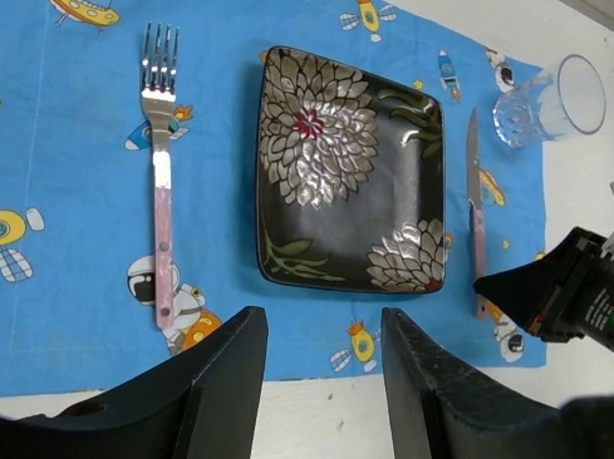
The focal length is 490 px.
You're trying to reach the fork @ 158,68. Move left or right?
left
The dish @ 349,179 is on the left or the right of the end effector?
right
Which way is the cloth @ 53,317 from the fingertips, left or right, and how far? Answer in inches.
6.9 to the left
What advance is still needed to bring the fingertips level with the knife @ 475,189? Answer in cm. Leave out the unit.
30.3
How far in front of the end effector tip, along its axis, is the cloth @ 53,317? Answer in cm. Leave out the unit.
8.7
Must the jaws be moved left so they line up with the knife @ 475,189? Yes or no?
No
